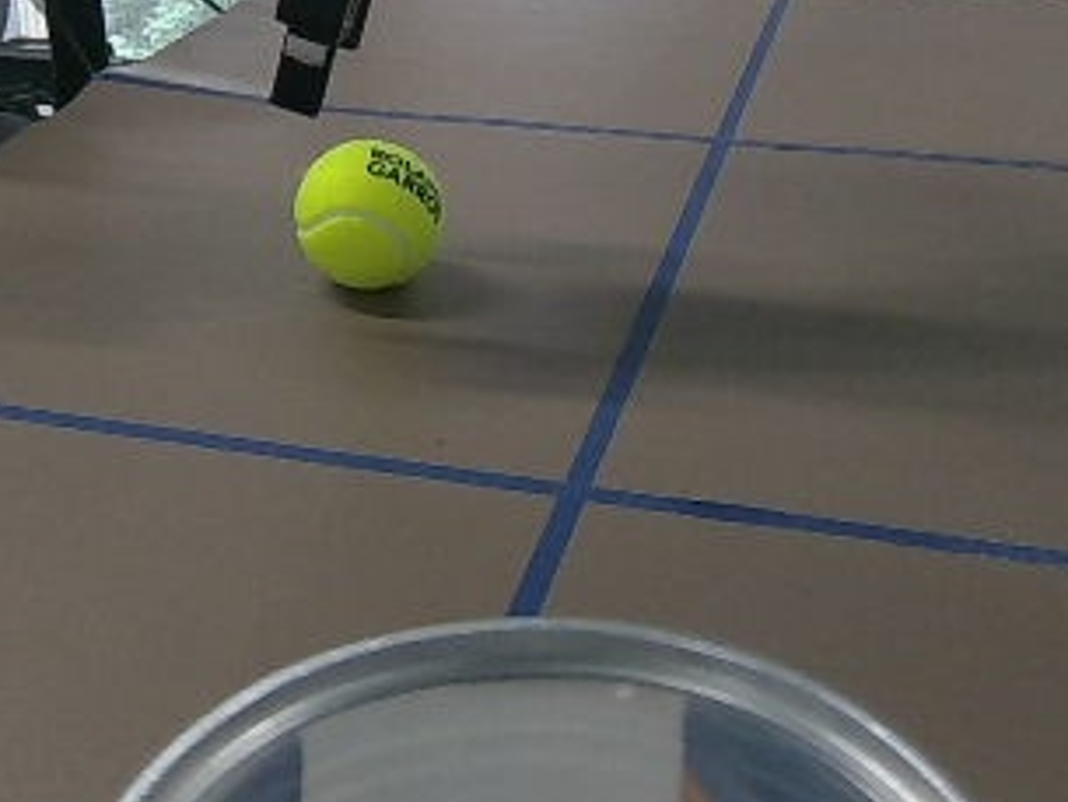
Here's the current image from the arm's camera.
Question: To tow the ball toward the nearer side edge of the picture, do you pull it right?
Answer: No

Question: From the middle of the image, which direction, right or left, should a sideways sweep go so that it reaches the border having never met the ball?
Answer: Right

